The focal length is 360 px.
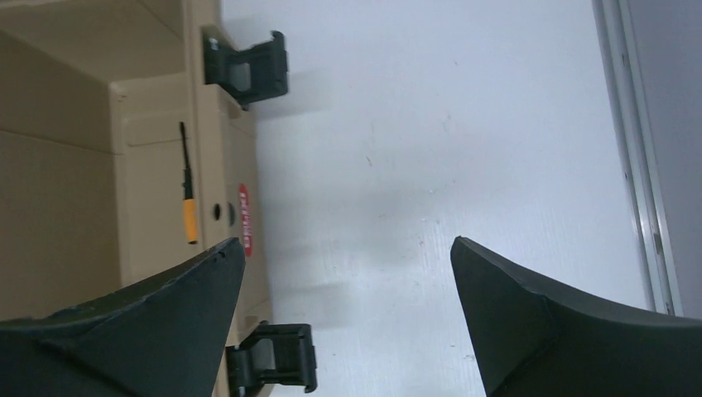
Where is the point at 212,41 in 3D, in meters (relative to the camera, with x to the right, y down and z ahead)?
(-0.118, -0.137, 0.302)

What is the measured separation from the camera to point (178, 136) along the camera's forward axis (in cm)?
46.2

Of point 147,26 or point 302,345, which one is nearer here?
point 302,345

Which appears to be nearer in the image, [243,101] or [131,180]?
[243,101]

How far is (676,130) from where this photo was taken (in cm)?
37.2

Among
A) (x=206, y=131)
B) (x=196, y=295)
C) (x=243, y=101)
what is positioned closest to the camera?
(x=196, y=295)

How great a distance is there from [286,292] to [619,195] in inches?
16.16

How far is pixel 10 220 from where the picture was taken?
331 mm

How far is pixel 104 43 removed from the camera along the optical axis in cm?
38.8

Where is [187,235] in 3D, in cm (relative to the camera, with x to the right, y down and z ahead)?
(-20.6, 4.2, 44.8)

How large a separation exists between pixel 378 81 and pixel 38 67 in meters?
0.374

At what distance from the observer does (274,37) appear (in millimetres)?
313

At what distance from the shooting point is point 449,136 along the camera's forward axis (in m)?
0.432

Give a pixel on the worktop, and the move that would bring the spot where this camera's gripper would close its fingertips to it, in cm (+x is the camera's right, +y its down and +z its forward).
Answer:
[463,124], offset (13.8, -11.2, 28.2)

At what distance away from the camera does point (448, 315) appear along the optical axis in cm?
41.9

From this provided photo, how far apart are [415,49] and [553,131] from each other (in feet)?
0.633

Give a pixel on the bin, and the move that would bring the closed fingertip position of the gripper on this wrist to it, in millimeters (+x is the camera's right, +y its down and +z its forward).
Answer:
[203, 133], offset (-117, -73, 135)

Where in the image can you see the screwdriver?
(188, 193)

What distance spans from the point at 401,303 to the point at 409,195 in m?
0.129

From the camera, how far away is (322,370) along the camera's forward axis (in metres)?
0.430
